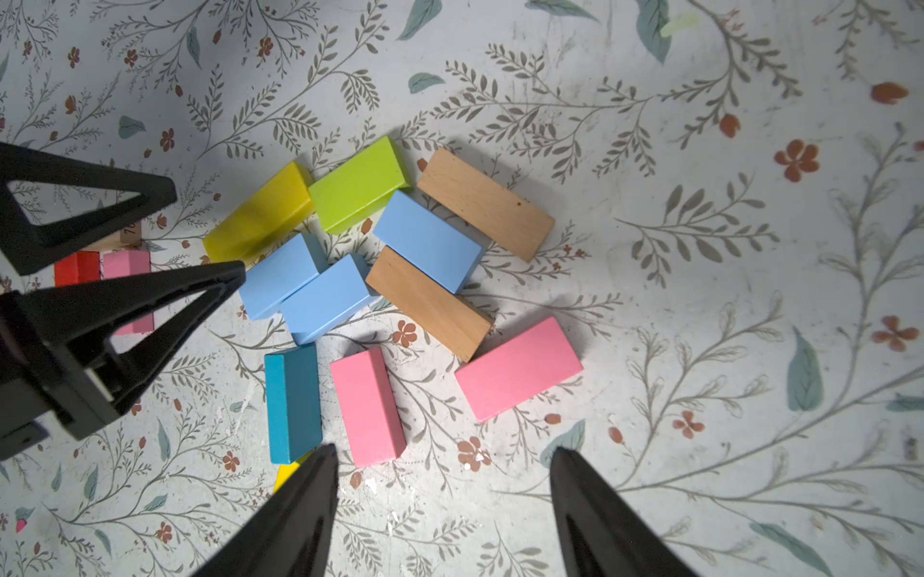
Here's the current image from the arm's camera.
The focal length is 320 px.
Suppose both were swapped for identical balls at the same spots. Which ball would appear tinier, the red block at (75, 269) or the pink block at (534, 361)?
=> the red block
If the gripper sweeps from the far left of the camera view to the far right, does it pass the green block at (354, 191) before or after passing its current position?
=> before
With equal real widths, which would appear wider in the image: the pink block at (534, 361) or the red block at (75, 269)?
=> the pink block
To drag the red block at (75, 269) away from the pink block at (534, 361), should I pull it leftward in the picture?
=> yes
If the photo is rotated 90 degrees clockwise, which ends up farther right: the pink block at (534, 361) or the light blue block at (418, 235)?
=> the light blue block
